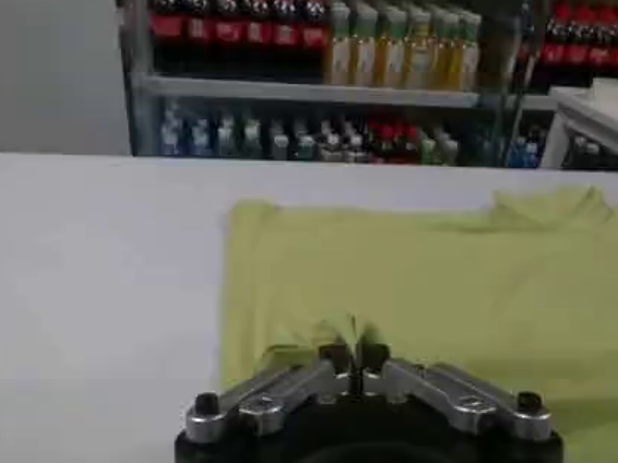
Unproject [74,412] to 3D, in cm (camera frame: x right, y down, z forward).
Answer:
(-13.1, 10.1, 27.4)

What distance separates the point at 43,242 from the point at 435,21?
118.3 centimetres

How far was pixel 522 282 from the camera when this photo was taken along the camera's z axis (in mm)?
417

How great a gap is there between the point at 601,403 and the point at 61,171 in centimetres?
54.7

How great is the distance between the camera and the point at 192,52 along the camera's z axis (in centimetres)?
122.4

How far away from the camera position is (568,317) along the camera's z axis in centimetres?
37.6

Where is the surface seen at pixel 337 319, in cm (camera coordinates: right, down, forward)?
(2.1, 6.4, 35.6)

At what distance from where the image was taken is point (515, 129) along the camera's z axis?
1.30 meters

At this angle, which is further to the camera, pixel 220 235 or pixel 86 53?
pixel 86 53

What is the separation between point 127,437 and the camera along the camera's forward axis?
26.2 cm

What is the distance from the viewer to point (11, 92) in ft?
5.60

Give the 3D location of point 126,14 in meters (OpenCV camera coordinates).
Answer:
(-0.394, -0.469, 1.057)

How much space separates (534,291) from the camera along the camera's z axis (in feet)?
1.33

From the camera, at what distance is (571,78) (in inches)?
55.15

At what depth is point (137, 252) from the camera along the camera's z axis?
41.8cm

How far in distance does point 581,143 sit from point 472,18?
1.719 feet

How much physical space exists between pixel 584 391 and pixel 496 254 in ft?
0.58

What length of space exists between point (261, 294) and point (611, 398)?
24.3cm

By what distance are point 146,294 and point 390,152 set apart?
1.10m

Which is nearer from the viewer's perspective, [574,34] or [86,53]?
[574,34]

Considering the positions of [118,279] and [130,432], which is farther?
[118,279]

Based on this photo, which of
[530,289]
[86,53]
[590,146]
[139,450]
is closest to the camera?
[139,450]

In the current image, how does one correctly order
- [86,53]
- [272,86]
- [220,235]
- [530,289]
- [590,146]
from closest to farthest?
[530,289], [220,235], [272,86], [590,146], [86,53]
